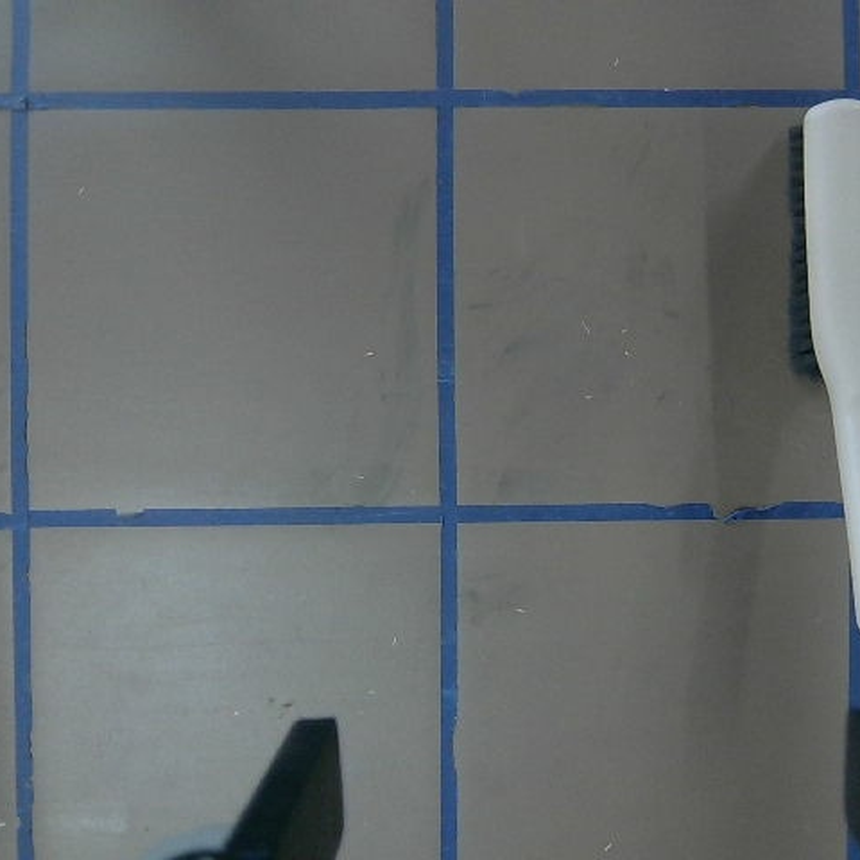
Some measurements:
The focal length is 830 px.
The sideways correction needed to align the end effector with the brush handle at (841, 133) is 14.7cm to the right.
Counting only the direction the gripper points, the brush handle at (841, 133) is ahead of the jaw tips by 28.5cm.
